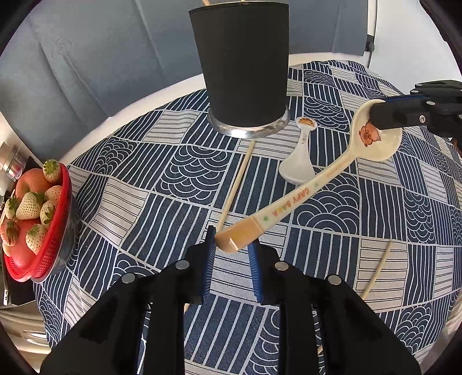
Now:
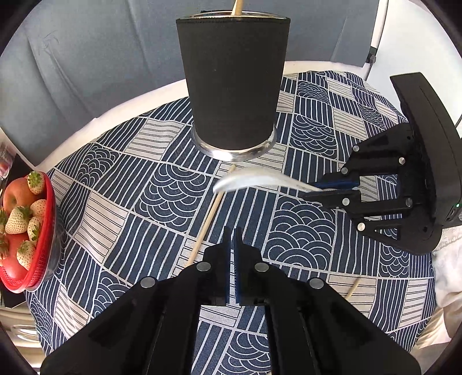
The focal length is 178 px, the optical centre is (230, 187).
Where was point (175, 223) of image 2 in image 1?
[199, 198]
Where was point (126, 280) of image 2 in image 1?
[145, 261]
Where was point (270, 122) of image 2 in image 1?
[283, 101]
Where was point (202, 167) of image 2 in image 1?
[222, 145]
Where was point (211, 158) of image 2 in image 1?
[230, 137]
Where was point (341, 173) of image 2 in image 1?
moved
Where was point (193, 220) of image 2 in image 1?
[217, 192]
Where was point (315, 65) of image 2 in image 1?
[317, 56]
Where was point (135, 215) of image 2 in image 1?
[156, 195]
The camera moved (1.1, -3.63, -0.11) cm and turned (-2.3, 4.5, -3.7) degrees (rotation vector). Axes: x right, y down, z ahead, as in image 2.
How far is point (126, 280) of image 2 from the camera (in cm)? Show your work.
Same point in image 1: (145, 261)
Lens distortion: too large to triangulate
Estimated depth ≈ 14.2 cm
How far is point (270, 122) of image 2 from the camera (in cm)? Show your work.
Same point in image 1: (283, 101)
Lens distortion: too large to triangulate
Estimated depth ≈ 19.7 cm
